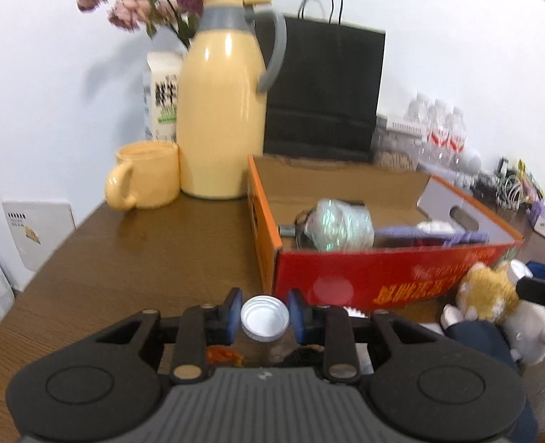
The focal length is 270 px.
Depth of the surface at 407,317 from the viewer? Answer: 21.2 cm
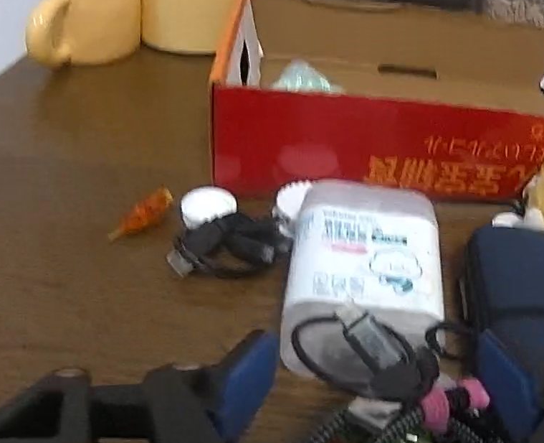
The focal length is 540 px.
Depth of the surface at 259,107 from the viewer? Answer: 27.7 cm
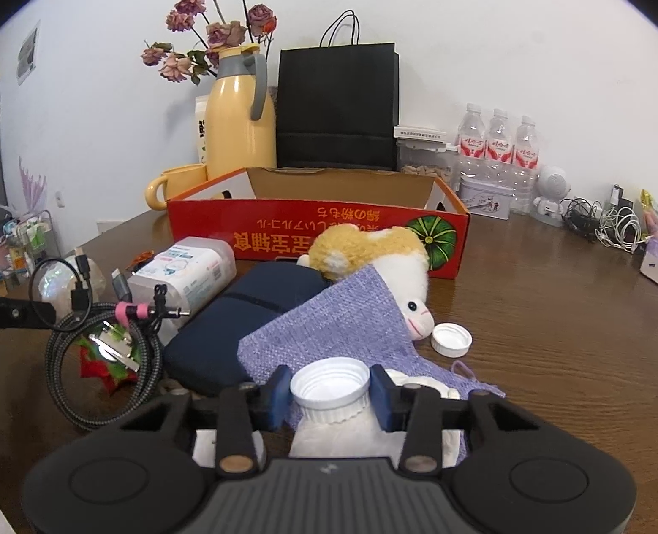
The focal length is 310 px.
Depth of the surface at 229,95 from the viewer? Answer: 49.5 cm
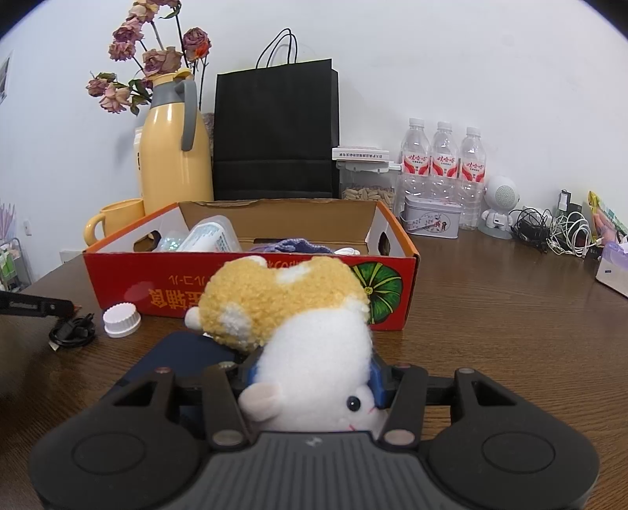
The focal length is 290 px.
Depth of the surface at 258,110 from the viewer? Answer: 50.0 cm
